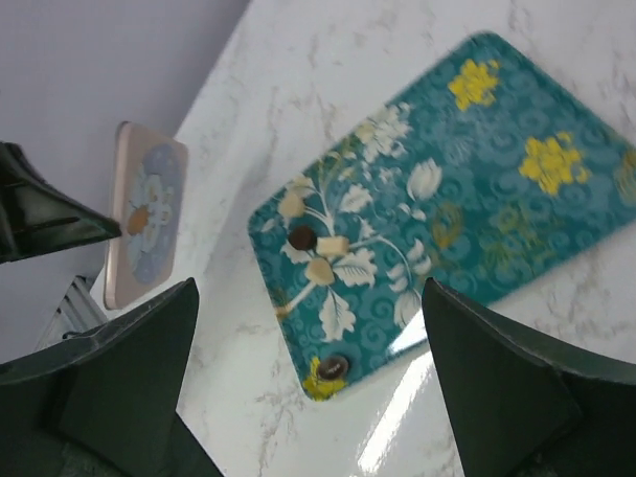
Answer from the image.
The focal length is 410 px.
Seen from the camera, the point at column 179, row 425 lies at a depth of 0.53 m.
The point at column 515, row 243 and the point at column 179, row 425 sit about 0.46 m from each other.
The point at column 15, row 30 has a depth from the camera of 0.59 m.
